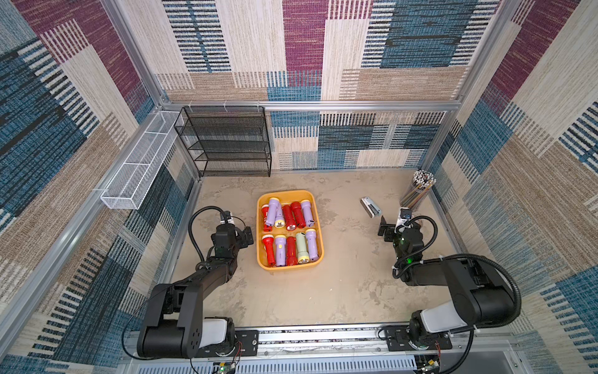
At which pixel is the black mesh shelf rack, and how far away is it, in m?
(224, 141), 1.113 m
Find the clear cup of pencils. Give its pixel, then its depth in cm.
(423, 180), 92.8 cm
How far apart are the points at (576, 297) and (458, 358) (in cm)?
34.5
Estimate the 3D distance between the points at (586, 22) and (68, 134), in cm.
124.2
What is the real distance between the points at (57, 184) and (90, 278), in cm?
26.6
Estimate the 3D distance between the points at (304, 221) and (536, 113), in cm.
80.0
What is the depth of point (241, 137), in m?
1.11
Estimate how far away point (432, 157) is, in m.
1.18
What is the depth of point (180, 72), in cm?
86.5
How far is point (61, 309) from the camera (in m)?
0.56
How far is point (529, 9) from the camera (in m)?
0.67
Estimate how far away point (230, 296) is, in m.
0.84
